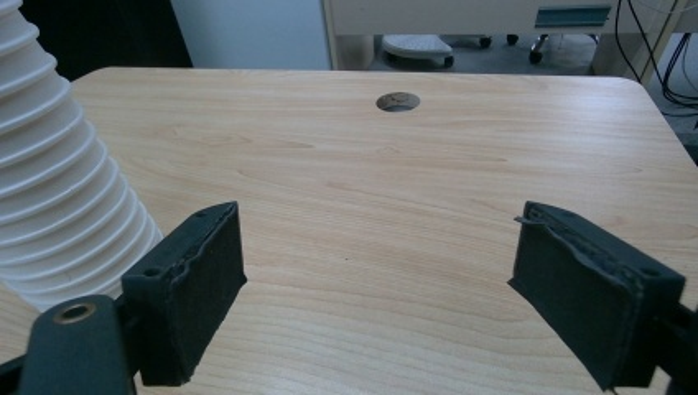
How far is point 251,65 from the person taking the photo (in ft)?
5.68

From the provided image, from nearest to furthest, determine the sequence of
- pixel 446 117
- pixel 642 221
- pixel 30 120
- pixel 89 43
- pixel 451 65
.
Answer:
pixel 30 120 < pixel 642 221 < pixel 446 117 < pixel 89 43 < pixel 451 65

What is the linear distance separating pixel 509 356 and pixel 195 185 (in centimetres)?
27.9

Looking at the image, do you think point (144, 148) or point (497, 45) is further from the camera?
point (497, 45)

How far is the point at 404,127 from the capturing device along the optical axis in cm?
36.2

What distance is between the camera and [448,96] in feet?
1.32

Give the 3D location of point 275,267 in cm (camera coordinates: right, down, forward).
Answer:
(-4.9, 4.7, 24.1)

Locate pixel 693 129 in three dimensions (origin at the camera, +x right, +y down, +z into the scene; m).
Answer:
(1.240, -0.244, 1.277)

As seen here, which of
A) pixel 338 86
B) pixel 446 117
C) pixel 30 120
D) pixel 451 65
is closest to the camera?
pixel 30 120

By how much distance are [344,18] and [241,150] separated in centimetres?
132.9

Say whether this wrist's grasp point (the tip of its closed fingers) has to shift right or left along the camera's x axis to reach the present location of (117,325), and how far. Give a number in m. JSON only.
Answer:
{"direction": "left", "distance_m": 0.046}

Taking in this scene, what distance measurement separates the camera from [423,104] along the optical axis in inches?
15.58

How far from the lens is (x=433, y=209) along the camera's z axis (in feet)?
0.88

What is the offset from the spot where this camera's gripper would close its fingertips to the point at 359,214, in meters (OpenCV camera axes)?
(0.000, 0.007, 0.159)

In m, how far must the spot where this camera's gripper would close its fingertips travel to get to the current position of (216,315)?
0.05

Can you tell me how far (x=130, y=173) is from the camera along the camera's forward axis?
0.35m

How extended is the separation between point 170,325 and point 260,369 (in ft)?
0.48

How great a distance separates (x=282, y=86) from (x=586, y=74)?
1.76m

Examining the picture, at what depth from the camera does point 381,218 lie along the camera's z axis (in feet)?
0.88

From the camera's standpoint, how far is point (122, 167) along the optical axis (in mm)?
363

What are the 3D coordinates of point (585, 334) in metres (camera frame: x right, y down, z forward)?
(0.049, 0.029, 0.074)

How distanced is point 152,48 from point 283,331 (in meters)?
1.42

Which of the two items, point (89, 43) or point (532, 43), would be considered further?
point (532, 43)

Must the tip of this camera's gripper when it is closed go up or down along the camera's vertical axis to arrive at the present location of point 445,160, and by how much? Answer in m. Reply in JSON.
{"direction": "up", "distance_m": 0.039}

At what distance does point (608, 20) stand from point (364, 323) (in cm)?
147.1

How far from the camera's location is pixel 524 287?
0.09m

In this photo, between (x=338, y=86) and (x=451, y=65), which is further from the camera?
(x=451, y=65)
